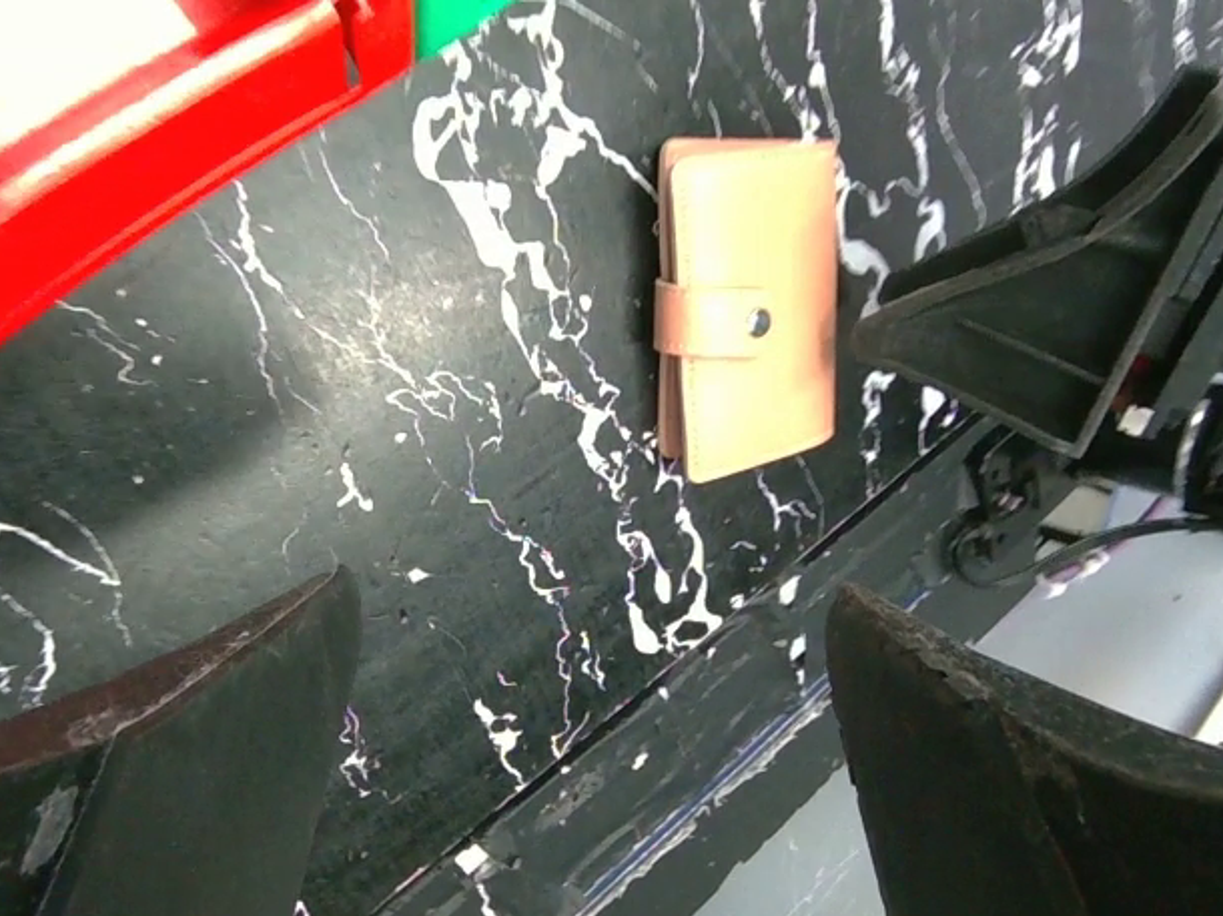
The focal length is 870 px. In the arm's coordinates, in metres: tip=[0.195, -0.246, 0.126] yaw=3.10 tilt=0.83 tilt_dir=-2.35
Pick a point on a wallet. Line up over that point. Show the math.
Wallet: at (748, 225)
Going straight down, the gripper lands at: (343, 453)
Offset right in the image ≈ 0.128 m
Offset up in the image ≈ 0.060 m
Image right, in the arm's axes = (cos(yaw), sin(yaw)) = (cos(3.10), sin(3.10)) = (-0.999, 0.042)
Image up, in the arm's axes = (-sin(yaw), cos(yaw)) = (-0.042, -0.999)
Move = offset right × image right + offset up × image up = 0.128 × (-0.999, 0.042) + 0.060 × (-0.042, -0.999) = (-0.130, -0.055) m
Goal = tip + move = (0.195, -0.246) + (-0.130, -0.055) = (0.065, -0.301) m
Distance to move = √((-0.130)² + (-0.055)²) = 0.141 m
Lined up before moving (within 0.02 m)? 0.141 ≥ 0.02, so no
